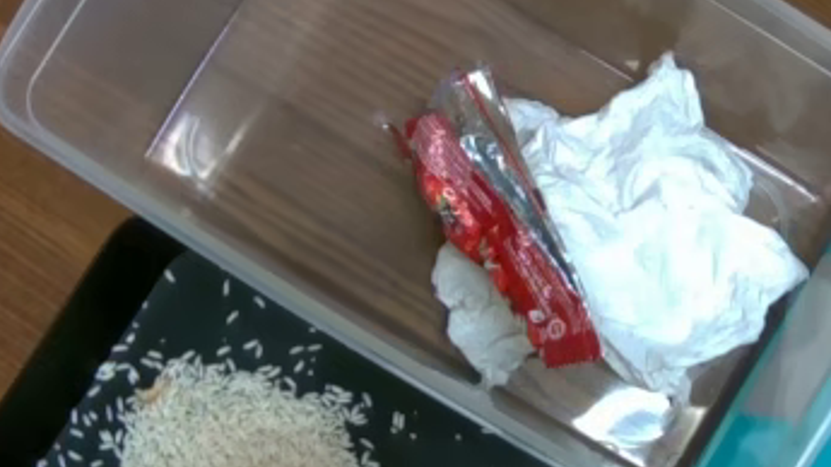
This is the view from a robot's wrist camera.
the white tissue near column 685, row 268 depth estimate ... 0.348m.
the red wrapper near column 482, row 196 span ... 0.122m.
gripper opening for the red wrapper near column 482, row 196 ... 0.040m.
